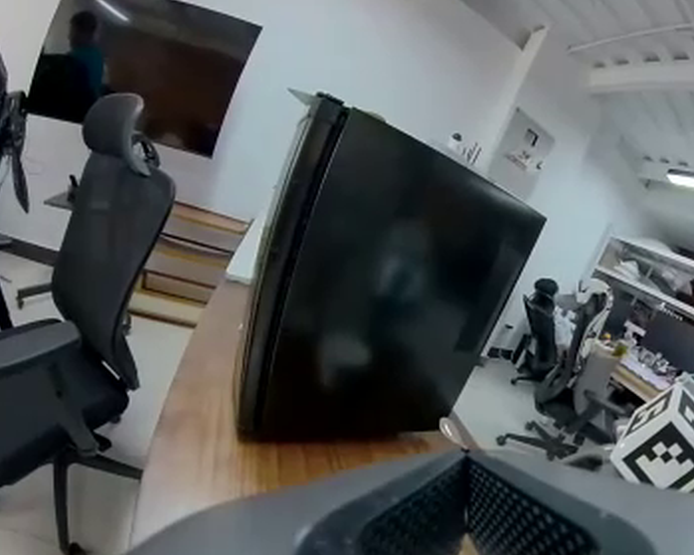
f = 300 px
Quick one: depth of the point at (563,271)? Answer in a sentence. Seen from the camera, the point at (563,271) lies at a depth of 2.45 meters.
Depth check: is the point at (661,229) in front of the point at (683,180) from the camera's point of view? No.
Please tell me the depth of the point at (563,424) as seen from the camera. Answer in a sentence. The picture puts the point at (563,424) at a depth of 1.19 meters.
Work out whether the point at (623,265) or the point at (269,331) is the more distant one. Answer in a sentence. Between the point at (623,265) and the point at (269,331), the object deeper in the scene is the point at (623,265).
